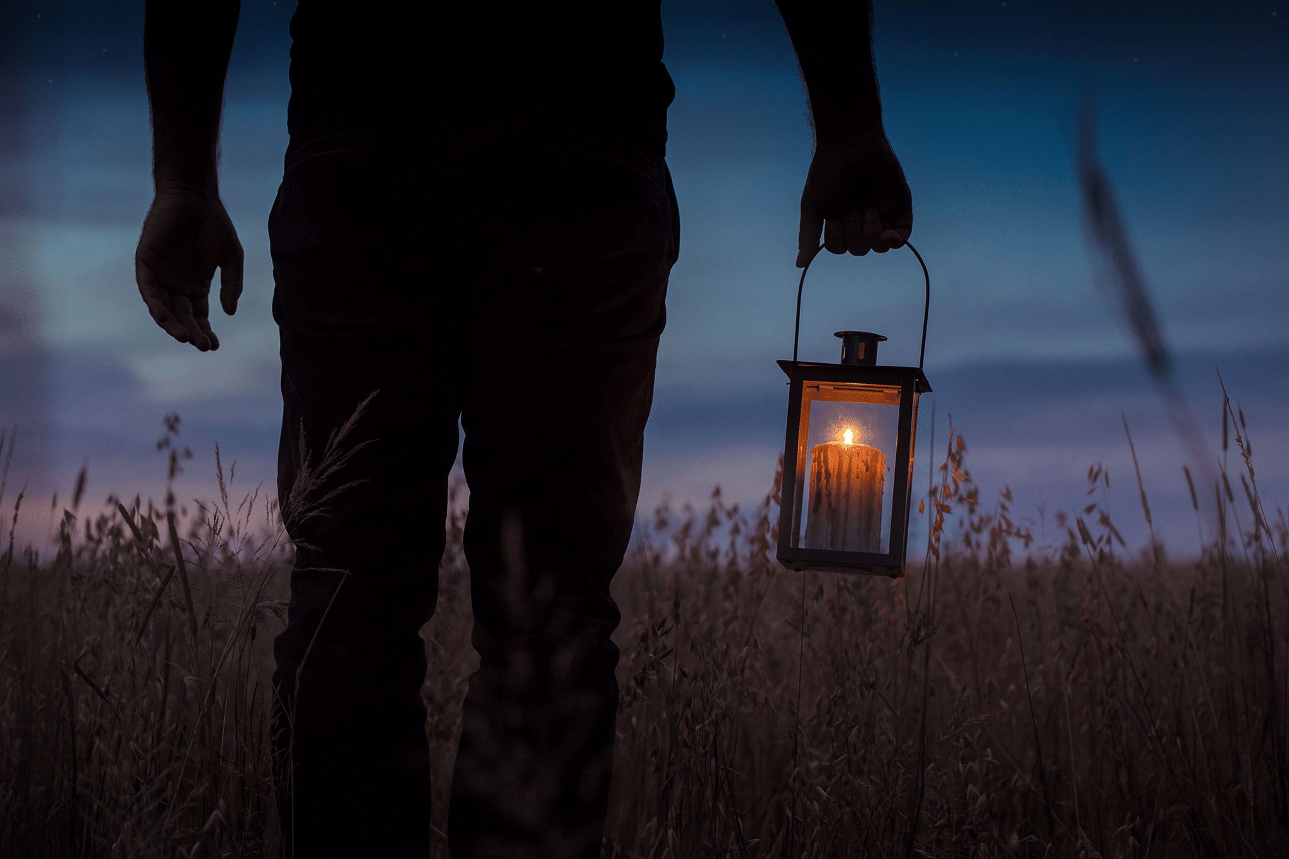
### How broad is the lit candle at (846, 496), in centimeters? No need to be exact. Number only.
7

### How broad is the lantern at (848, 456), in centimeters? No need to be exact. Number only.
13

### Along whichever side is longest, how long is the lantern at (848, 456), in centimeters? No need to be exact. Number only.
34

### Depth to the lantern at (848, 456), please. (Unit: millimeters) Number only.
1292

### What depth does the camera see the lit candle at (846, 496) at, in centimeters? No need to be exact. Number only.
127

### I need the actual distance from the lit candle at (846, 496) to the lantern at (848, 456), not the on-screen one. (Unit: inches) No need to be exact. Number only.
2

